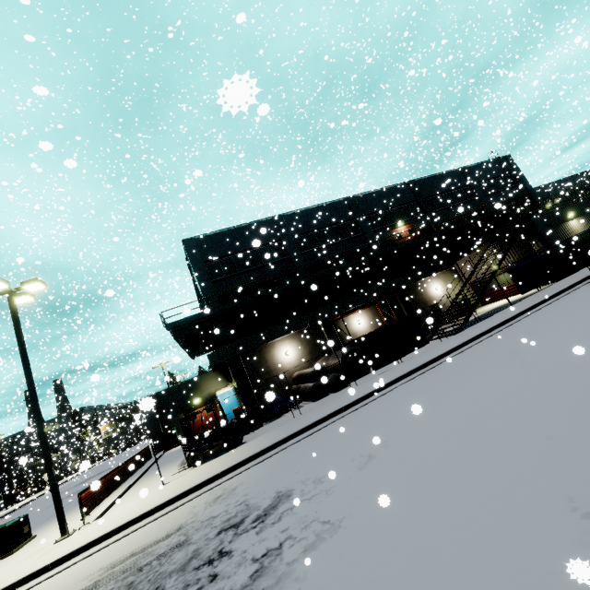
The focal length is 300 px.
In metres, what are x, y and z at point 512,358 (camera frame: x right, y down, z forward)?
(6.77, 1.97, 9.20)

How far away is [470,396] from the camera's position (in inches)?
297

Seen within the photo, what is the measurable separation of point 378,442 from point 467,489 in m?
2.44

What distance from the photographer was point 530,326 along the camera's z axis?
40.2 ft

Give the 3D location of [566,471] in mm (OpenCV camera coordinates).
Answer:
(3410, 2217, 3705)

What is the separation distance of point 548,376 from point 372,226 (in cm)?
2432

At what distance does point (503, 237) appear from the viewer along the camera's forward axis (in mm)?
23484

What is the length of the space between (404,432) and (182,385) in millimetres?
25496

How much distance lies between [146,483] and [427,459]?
1523 cm

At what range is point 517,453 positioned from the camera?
4.47 metres

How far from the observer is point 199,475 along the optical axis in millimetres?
10930

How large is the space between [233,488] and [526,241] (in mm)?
26890

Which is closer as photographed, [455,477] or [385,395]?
[455,477]

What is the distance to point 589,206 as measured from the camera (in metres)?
24.9

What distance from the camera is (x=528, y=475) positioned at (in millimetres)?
3914

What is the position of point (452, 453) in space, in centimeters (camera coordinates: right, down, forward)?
(282, 283, 529)

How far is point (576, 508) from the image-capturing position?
123 inches

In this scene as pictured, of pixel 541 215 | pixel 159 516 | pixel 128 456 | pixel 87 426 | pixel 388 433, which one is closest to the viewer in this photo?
pixel 388 433

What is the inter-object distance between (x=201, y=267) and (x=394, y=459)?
68.4 ft

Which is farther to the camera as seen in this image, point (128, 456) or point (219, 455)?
point (128, 456)

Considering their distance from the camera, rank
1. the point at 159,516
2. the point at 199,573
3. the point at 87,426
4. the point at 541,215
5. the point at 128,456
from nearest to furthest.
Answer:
the point at 199,573
the point at 159,516
the point at 541,215
the point at 128,456
the point at 87,426

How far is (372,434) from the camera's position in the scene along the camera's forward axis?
7984mm

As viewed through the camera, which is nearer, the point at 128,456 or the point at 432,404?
the point at 432,404
